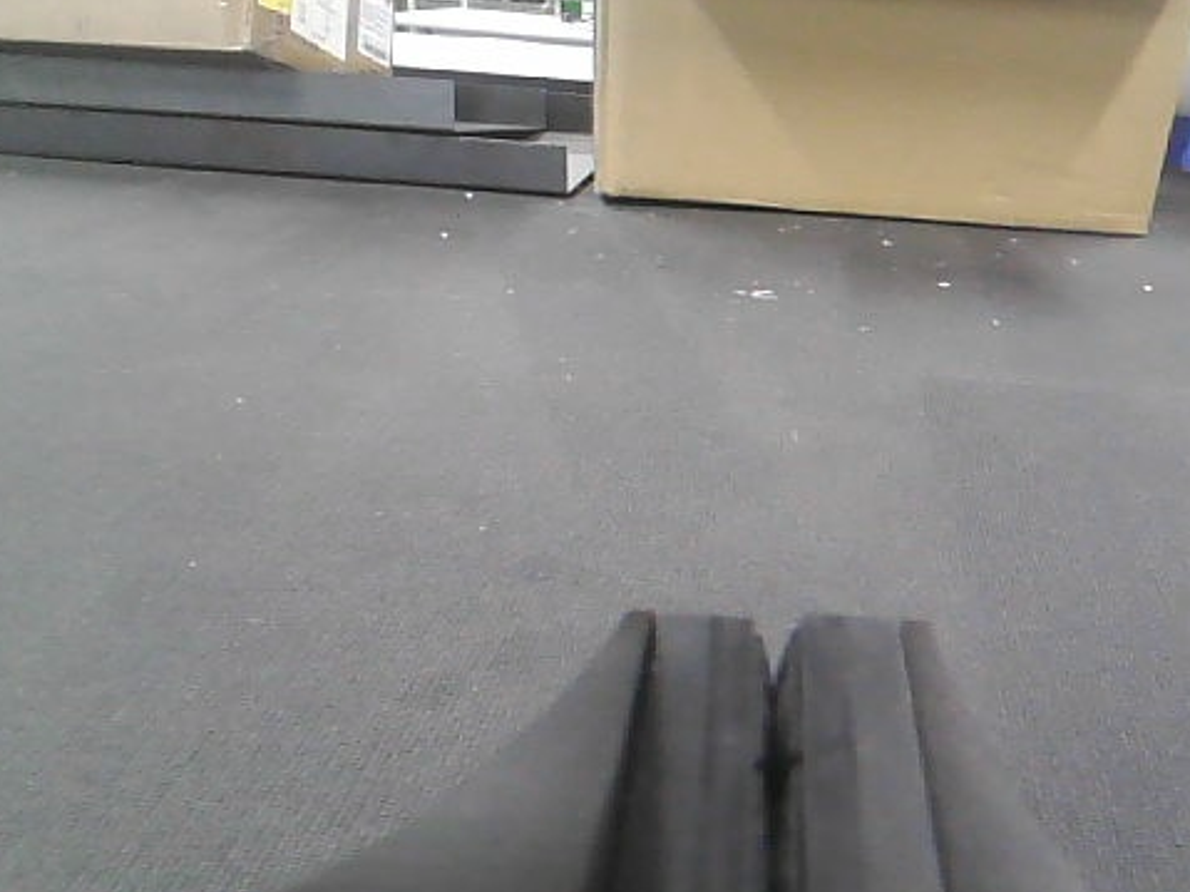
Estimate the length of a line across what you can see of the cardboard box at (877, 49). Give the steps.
Real size: about 43.8 cm
Edge pixels: (600, 30), (1180, 71)
Size in pixels = sqrt((1180 - 600)^2 + (71 - 30)^2) = 581 px
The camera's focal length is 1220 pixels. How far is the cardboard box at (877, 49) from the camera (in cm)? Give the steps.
Distance = focal length * real size / size in pixels = 1220 * 43.8 / 581 = 92.0 cm
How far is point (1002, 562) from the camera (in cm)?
44.8
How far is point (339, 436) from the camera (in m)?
0.514
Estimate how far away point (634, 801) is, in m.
0.090
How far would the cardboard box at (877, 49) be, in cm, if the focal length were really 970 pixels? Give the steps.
Distance = focal length * real size / size in pixels = 970 * 43.8 / 581 = 73.1 cm
